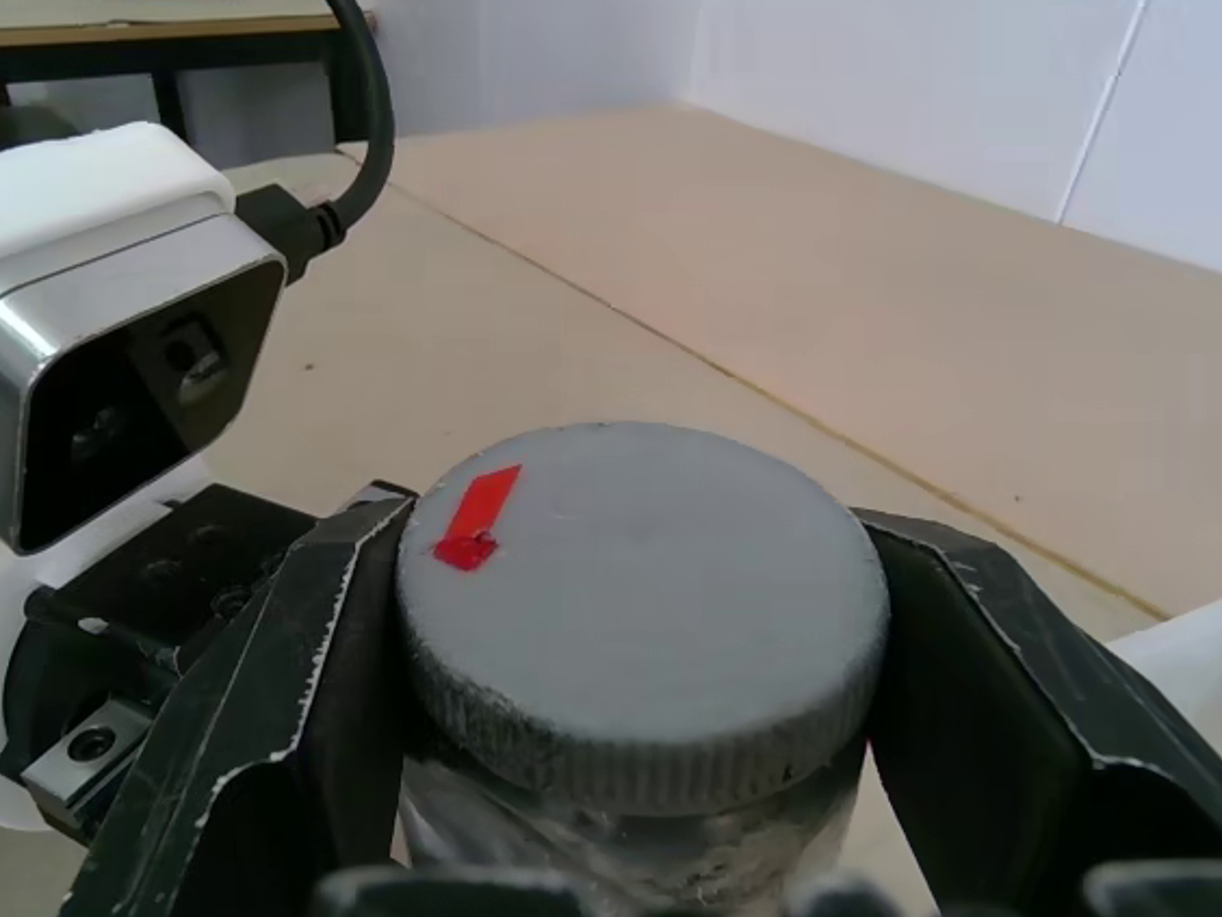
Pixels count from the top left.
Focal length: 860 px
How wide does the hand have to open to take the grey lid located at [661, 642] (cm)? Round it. Around 4 cm.
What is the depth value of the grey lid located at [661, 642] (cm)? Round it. Around 7 cm.
